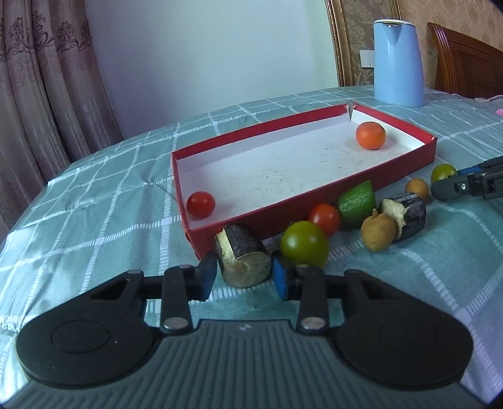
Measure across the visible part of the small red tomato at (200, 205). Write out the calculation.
Real span ≈ 2.7 cm
Opposite edges: (200, 191), (200, 218)
Span in the image = 218 - 191 = 27 px
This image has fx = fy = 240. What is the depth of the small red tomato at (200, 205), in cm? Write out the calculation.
Distance = focal length · real span / span in the image = 240 · 2.7 / 27 = 24.0 cm
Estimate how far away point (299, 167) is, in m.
0.28
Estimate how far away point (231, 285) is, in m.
0.14
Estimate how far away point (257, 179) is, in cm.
27.0
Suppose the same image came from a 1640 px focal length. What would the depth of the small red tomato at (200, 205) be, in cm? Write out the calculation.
Distance = focal length · real span / span in the image = 1640 · 2.7 / 27 = 164.0 cm
